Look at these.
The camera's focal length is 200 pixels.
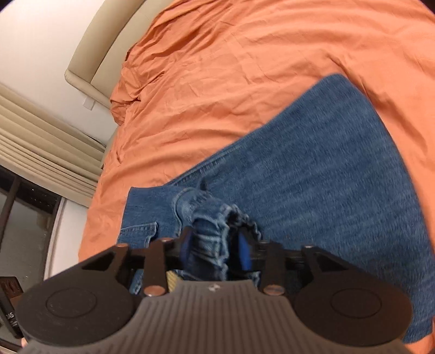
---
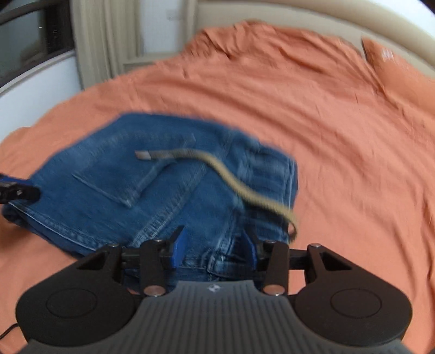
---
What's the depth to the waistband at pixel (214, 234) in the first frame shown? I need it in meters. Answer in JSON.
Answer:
{"result_m": 0.123}
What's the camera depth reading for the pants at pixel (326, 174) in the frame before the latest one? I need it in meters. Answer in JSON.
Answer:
{"result_m": 0.137}
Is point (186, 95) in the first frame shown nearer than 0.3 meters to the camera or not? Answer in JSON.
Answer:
{"result": false}
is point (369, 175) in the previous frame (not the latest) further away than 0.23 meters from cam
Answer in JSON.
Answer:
{"result": false}
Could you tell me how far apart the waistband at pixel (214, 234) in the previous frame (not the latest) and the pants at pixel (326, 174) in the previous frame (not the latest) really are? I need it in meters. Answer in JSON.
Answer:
{"result_m": 0.093}
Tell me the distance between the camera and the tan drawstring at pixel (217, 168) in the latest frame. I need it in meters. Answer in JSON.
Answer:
{"result_m": 0.199}
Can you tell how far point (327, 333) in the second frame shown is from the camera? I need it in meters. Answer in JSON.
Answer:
{"result_m": 0.035}
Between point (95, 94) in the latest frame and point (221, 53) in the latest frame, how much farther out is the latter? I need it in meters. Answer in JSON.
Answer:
{"result_m": 0.297}
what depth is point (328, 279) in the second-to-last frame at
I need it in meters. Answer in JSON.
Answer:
{"result_m": 0.058}
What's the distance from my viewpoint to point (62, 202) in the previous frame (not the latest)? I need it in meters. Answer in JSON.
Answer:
{"result_m": 1.218}
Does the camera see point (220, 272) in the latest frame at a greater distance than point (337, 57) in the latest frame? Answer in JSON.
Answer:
{"result": false}
